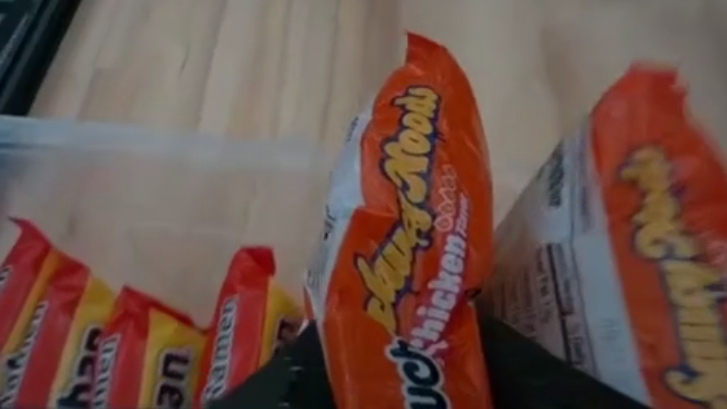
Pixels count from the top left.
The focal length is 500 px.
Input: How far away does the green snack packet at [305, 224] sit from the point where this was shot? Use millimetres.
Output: I can't answer that: there isn't a green snack packet in the photo.
